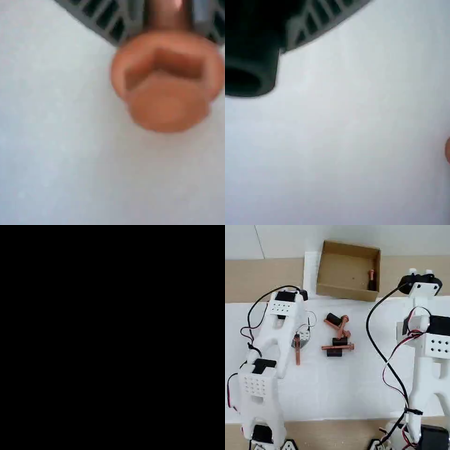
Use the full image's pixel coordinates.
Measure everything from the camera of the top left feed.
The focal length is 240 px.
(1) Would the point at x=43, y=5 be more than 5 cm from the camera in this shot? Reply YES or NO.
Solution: YES
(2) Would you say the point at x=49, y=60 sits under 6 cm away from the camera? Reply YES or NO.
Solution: NO
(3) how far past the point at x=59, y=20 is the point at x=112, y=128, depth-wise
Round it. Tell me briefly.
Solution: Depth difference is 4 cm.
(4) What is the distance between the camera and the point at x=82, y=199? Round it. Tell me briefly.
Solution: I'd say 19 cm.
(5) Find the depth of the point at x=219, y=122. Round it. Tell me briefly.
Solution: 14 cm from the camera.
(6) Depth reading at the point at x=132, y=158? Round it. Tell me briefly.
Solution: That's 16 cm.
